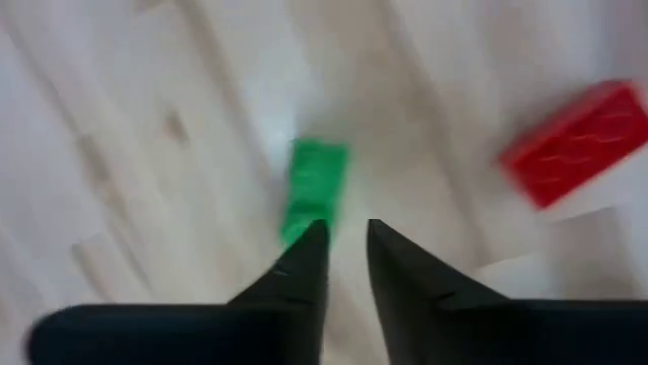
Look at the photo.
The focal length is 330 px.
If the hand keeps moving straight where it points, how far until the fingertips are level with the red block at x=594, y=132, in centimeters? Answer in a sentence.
Depth-wise, along the approach, the red block at x=594, y=132 lies in front of the fingers by 6.0 centimeters.
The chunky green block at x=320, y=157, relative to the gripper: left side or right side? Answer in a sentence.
The lateral correction needed for the chunky green block at x=320, y=157 is to the left.
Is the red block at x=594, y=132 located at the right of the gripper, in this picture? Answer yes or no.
Yes
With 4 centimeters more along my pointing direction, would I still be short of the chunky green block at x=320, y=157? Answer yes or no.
Yes
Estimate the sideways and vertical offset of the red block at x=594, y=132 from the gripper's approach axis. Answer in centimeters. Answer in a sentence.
The sideways and vertical offset from the gripper's axis to the red block at x=594, y=132 is 12.1 centimeters to the right and 2.2 centimeters up.
